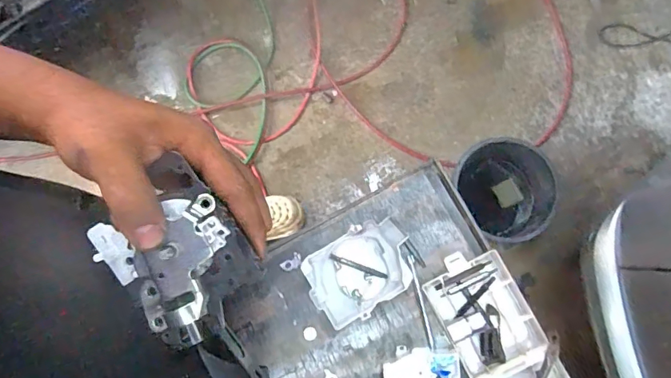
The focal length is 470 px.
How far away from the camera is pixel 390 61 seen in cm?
146.6

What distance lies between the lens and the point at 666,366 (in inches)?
37.60

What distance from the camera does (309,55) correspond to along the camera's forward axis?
1.469 metres

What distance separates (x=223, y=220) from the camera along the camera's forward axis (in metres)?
0.290

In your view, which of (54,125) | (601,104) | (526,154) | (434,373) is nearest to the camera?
(54,125)

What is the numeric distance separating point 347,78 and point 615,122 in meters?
0.808

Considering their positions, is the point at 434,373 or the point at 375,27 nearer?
the point at 434,373

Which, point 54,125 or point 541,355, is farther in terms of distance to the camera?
point 541,355

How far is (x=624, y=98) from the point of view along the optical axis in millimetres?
1437

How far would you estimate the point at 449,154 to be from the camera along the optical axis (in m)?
1.406

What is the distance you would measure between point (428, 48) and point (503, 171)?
0.460 m

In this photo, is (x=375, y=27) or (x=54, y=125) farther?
(x=375, y=27)

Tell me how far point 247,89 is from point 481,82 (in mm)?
720

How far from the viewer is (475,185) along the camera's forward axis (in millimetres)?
1291

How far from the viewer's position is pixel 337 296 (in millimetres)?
499

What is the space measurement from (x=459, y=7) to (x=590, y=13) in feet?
1.296

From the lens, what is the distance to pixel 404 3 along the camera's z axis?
4.968 ft

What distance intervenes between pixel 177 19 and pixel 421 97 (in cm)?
80.1

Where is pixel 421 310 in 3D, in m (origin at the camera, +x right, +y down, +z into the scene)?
(0.090, 0.127, 0.495)

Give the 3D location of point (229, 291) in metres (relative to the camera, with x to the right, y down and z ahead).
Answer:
(-0.114, 0.109, 0.501)

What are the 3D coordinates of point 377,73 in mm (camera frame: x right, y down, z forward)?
(128, -357, 1460)

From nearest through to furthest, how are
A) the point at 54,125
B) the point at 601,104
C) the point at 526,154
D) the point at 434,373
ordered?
the point at 54,125 → the point at 434,373 → the point at 526,154 → the point at 601,104

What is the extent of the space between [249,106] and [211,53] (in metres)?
0.212
